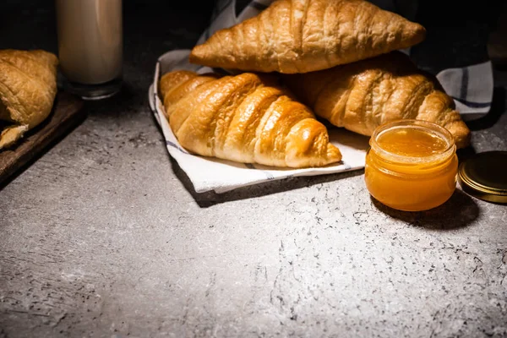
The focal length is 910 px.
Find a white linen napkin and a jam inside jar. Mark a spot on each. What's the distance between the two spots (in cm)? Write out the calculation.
White linen napkin: pixel (235, 170), depth ≈ 67.3 cm
Jam inside jar: pixel (411, 165), depth ≈ 61.6 cm
Gap in the image plane ≈ 12.1 cm
Depth gap = 67.3 - 61.6 = 5.7 cm
Straight-line distance = √(gap in the image plane² + depth gap²) = √(12.1² + 5.7²) = 13.4 cm
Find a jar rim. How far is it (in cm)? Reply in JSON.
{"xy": [418, 124], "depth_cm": 65.2}
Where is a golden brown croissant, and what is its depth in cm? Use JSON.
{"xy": [378, 95], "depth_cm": 68.5}
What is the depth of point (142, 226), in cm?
62.8
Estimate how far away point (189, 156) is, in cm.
68.6
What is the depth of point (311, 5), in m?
0.694
